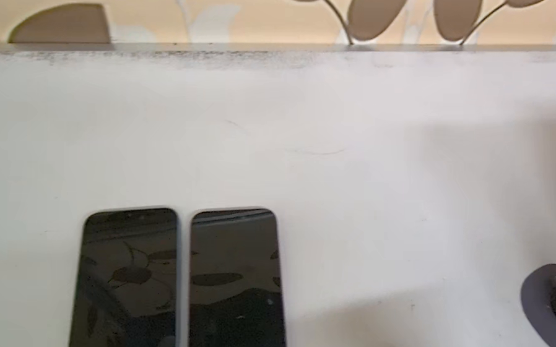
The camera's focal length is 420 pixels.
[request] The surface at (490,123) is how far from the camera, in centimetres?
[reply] 46.0 centimetres
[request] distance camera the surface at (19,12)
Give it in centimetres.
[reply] 49.6 centimetres
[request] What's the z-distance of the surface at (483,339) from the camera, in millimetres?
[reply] 311 millimetres
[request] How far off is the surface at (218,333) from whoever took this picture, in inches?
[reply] 12.3 inches
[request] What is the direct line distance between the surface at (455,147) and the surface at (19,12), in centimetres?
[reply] 46.1 centimetres
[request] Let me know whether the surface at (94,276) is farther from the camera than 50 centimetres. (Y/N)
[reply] N
